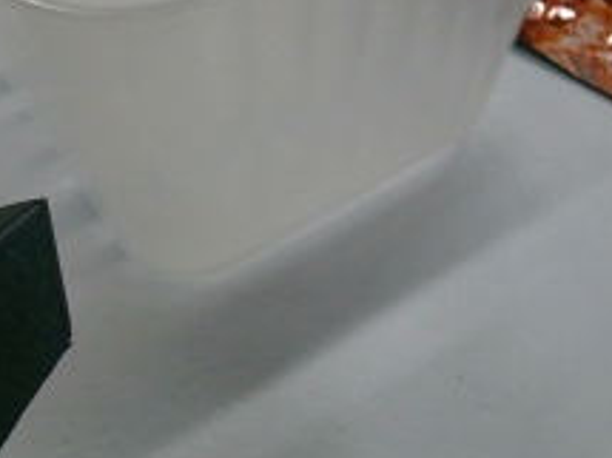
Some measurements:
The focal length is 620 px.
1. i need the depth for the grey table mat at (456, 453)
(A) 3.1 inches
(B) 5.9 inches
B
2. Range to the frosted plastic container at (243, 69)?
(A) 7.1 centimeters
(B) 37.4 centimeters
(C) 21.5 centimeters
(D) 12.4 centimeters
D
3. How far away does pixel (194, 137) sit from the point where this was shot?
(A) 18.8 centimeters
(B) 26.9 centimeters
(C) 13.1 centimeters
C
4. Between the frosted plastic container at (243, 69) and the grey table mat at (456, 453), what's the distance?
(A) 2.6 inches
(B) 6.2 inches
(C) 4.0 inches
C
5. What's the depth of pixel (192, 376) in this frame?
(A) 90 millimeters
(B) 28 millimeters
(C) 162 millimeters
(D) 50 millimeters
C
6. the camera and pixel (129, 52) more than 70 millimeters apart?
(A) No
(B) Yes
B
